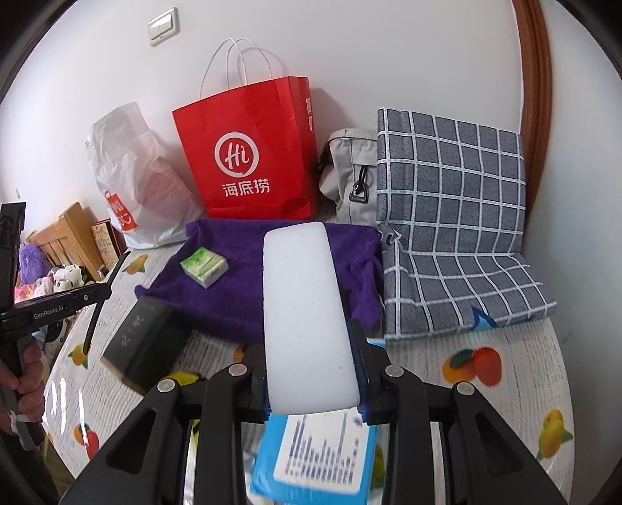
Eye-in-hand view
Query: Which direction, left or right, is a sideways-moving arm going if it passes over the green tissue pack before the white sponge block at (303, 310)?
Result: right
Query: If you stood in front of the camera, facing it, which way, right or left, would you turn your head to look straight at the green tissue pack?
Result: right
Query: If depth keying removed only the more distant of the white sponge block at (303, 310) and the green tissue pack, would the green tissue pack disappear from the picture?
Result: yes
